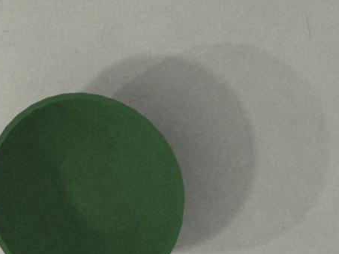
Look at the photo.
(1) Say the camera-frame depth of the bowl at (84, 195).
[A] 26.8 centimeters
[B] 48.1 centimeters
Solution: [A]
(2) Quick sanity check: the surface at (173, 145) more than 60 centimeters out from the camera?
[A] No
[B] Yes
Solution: [A]
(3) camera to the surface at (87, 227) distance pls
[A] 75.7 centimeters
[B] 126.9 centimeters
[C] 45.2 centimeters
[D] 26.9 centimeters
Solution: [D]
